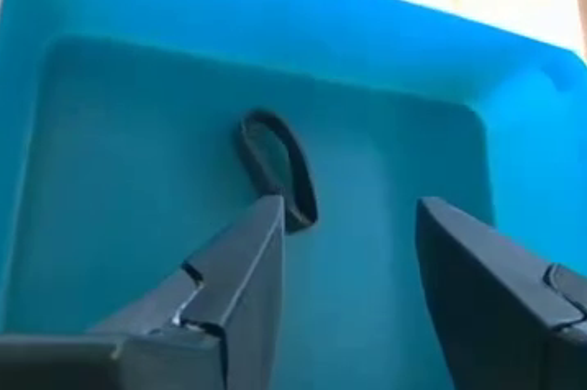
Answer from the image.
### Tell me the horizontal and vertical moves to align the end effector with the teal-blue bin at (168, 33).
You point straight at the teal-blue bin at (168, 33) after moving 72 mm left and 16 mm up.

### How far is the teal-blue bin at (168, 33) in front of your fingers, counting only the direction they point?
The forward offset of the teal-blue bin at (168, 33) from the gripper's fingertips along the tool axis is 133 mm.

